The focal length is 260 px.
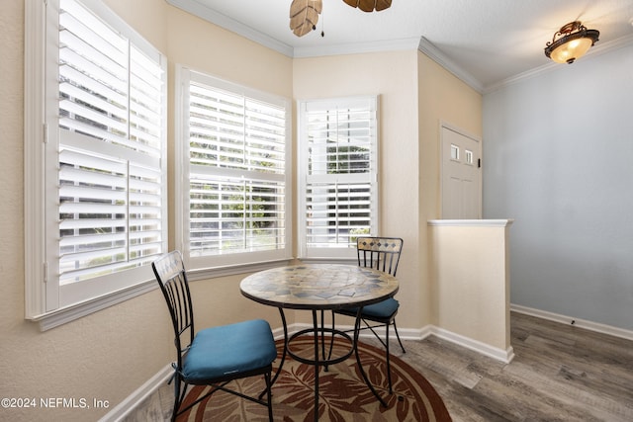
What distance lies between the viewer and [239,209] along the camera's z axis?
7.55 ft

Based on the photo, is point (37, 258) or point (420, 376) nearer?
point (37, 258)

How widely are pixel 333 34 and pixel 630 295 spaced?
377cm

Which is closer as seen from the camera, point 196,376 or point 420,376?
point 196,376

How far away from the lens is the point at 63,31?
48.5 inches

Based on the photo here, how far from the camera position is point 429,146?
267 centimetres

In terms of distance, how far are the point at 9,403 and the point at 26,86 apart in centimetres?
130

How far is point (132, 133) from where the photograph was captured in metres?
1.64

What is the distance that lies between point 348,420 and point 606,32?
390 cm

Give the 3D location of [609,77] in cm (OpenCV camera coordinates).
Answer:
(293, -133, 261)

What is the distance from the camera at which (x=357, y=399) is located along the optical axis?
5.41 feet

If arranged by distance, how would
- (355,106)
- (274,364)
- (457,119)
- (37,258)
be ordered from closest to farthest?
(37,258) → (274,364) → (355,106) → (457,119)

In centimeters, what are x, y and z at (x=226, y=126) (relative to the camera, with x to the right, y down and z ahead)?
(-77, -73, 223)

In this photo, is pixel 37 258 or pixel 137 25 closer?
pixel 37 258

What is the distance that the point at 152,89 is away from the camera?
1.82m

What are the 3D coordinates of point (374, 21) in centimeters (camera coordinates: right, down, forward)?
(51, -167, 229)

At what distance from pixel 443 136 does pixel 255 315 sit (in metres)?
2.67

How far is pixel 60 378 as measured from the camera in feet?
4.04

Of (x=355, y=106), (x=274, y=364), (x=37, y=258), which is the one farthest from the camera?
(x=355, y=106)

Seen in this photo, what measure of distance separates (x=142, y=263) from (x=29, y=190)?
2.40 ft

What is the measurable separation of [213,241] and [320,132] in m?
1.45

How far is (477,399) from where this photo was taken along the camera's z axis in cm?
167

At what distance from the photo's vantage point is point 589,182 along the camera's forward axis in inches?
107
